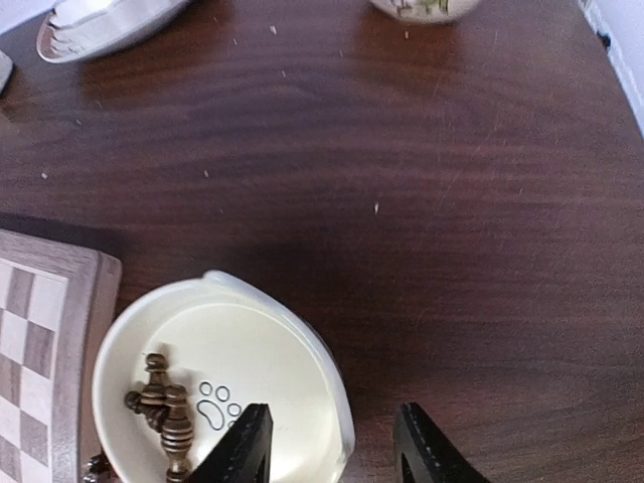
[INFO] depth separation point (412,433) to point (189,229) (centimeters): 12
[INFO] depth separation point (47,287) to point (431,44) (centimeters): 7
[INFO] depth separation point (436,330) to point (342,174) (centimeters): 3
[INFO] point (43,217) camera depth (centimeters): 20
